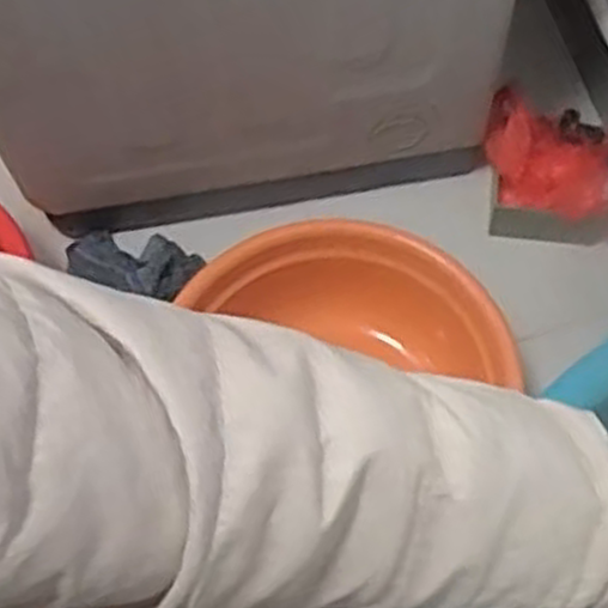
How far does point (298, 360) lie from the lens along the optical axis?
0.328 metres

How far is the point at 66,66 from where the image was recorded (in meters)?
0.882

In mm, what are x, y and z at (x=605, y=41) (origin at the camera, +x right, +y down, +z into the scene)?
(322, -281, 975)

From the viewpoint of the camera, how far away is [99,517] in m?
0.274

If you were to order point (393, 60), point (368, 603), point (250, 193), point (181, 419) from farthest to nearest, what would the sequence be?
point (250, 193) → point (393, 60) → point (368, 603) → point (181, 419)

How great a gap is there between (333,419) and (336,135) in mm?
677

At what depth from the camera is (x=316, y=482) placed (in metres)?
0.313

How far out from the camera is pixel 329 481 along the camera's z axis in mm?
316

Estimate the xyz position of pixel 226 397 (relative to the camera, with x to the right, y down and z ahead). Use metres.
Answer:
(-0.025, 0.030, 0.313)

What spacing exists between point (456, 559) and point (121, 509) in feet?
0.437

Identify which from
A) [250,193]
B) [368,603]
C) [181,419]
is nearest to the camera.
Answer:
[181,419]

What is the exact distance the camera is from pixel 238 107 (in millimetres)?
931

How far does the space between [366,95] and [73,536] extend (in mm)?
714

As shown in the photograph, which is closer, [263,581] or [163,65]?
[263,581]

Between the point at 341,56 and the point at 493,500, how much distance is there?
61.5 cm

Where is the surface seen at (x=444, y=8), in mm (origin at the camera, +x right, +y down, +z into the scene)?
(128, -268, 833)

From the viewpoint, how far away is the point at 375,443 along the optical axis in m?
0.322

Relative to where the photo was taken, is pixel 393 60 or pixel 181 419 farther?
pixel 393 60

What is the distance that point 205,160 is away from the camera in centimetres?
99.3

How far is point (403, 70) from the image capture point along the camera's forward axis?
89.5 centimetres

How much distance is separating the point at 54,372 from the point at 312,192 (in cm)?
83.5

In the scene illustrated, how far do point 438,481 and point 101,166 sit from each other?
2.408 feet
